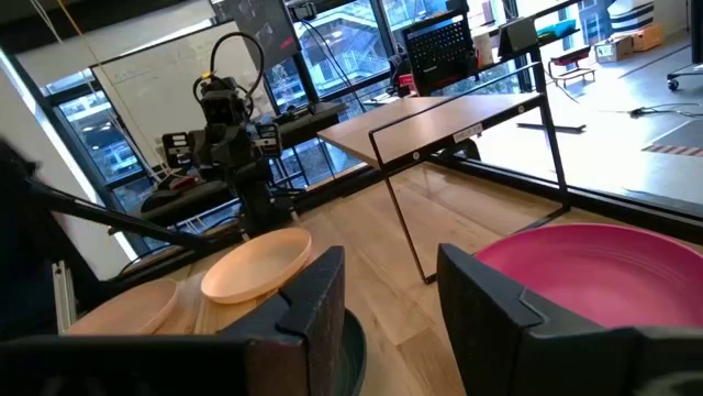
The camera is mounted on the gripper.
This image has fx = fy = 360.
(1) In the gripper's own frame, what is the left/right and up/down move toward the pink plate near 616,273 (cm)?
Solution: right: 21.2 / down: 11.2
(2) After a 10 cm push forward along its pointing axis, is the end effector still shy of the pink plate near 616,273? Write 1 for yes and 0 for no.
Solution: 1
